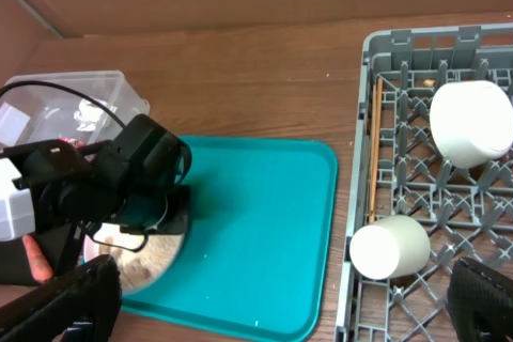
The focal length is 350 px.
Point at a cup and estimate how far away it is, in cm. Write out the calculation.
Pixel: (389, 250)
Opposite edges: (383, 218), (395, 277)
Span in pixels = sqrt((395 - 383)^2 + (277 - 218)^2) = 60 px
Physical span: about 6.5 cm
Depth = focal length * physical span / span in pixels = 350 * 6.5 / 60 = 37.9 cm
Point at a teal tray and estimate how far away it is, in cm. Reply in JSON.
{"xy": [237, 289], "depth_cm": 50.6}
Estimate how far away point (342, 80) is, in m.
0.644
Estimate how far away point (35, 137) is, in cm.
78.6
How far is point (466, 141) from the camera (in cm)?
41.6
